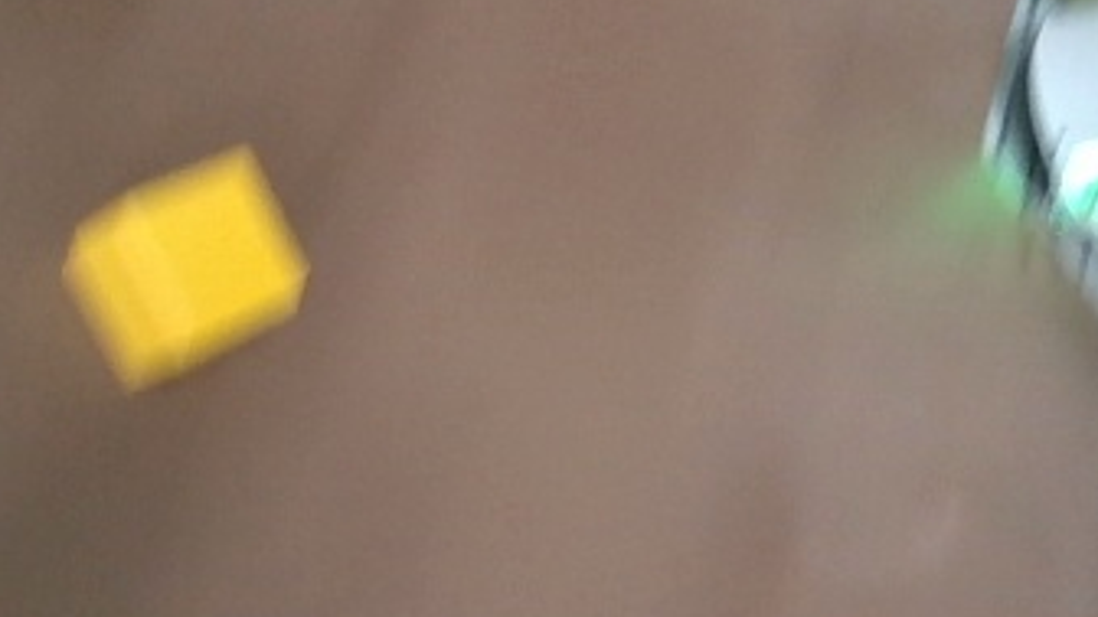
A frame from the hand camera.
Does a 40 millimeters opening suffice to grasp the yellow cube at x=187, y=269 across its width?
no
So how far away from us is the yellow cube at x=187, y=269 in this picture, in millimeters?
Somewhere near 427 millimeters.
